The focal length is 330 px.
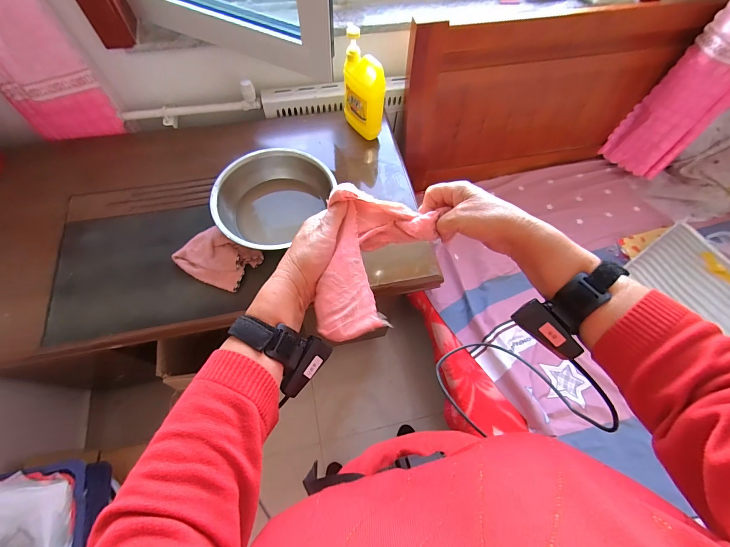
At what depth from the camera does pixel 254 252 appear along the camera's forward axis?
2.430 ft

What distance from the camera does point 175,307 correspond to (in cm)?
71.3

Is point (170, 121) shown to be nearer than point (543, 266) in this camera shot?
No

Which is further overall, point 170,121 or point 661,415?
point 170,121

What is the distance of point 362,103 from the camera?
81.6 centimetres

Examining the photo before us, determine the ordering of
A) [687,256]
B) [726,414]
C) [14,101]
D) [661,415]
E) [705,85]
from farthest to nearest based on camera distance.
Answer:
[687,256] → [705,85] → [14,101] → [661,415] → [726,414]

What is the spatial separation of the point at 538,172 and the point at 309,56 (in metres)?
0.91

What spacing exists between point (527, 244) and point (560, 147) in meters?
1.08

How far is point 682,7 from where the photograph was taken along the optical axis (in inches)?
34.19

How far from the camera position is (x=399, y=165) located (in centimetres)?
87.8

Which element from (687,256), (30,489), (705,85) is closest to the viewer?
(30,489)

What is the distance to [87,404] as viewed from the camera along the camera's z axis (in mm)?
1188

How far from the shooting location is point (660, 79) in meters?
1.03

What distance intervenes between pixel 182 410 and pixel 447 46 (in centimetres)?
98.0

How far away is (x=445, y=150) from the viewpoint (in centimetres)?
110.3

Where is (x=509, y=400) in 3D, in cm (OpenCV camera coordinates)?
(41.4, 36.5, 95.2)

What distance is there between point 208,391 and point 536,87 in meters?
1.20

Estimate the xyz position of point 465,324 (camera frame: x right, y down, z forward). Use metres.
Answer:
(0.314, 0.159, 1.036)

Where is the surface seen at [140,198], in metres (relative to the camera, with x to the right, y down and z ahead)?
(-0.565, -0.190, 0.835)

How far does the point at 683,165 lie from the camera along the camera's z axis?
1223 mm

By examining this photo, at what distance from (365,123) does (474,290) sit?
0.62 meters

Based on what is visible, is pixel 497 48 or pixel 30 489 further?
pixel 497 48

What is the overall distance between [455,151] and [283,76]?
582 millimetres
